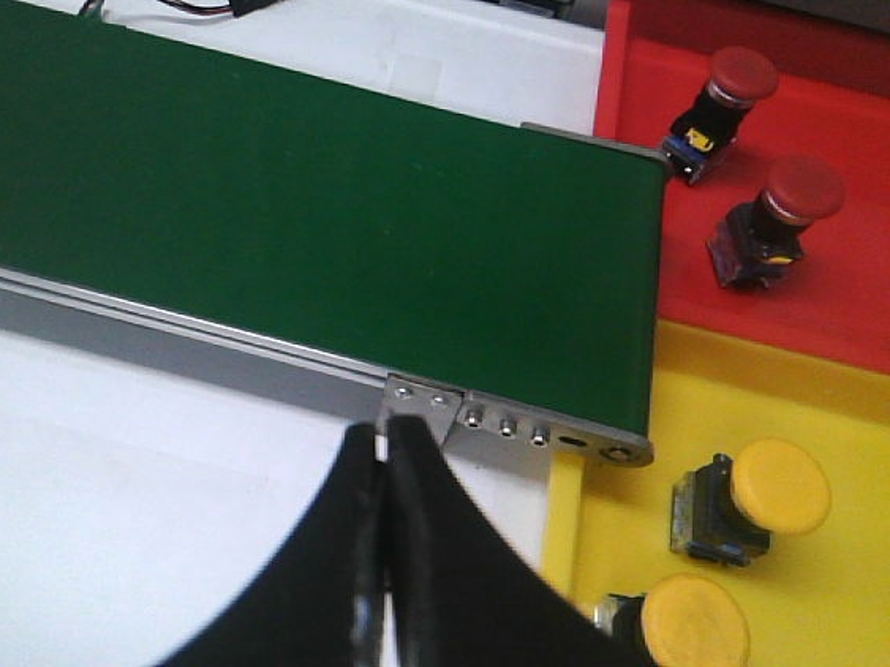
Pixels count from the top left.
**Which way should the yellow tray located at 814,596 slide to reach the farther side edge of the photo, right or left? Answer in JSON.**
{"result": "left"}

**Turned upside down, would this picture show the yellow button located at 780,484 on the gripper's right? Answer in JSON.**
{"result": "no"}

